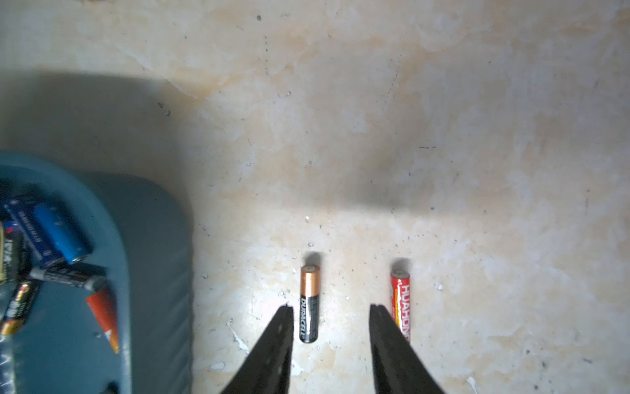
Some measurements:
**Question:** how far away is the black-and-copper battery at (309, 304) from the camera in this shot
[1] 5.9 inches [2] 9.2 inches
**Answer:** [1] 5.9 inches

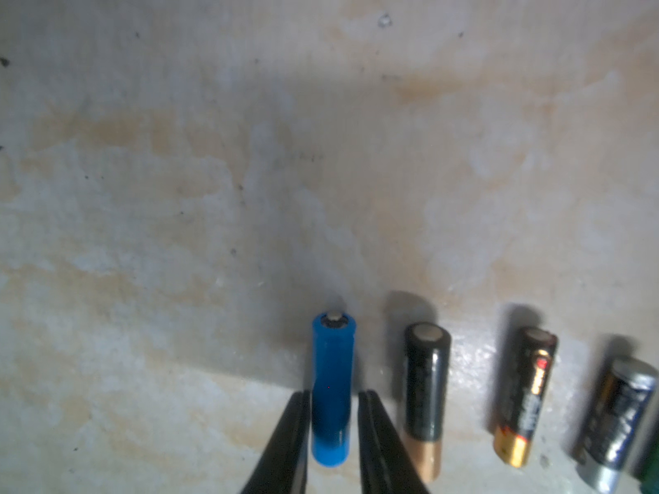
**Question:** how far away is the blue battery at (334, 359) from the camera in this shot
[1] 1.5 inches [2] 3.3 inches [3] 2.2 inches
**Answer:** [2] 3.3 inches

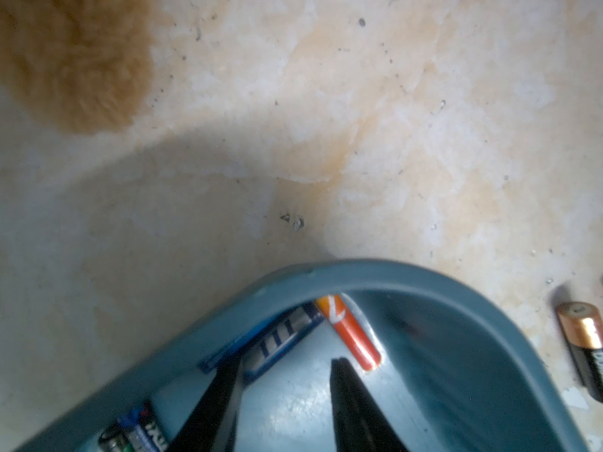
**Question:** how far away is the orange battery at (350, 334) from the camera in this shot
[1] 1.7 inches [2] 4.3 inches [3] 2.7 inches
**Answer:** [2] 4.3 inches

